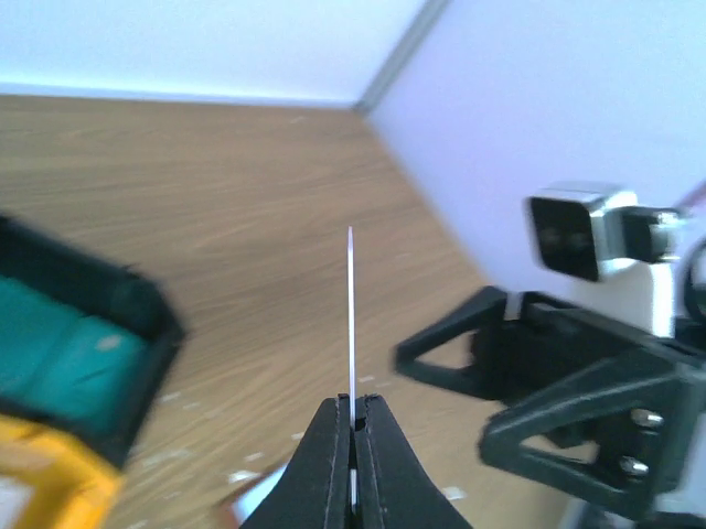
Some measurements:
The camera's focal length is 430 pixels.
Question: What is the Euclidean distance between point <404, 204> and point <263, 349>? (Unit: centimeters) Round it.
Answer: 40 cm

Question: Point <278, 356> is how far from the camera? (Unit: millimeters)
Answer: 437 mm

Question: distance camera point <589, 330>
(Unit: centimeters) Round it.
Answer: 20 cm

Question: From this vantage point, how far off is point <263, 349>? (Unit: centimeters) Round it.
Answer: 43 cm

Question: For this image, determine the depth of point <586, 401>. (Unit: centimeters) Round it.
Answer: 16 cm

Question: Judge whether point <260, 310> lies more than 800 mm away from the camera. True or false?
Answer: false

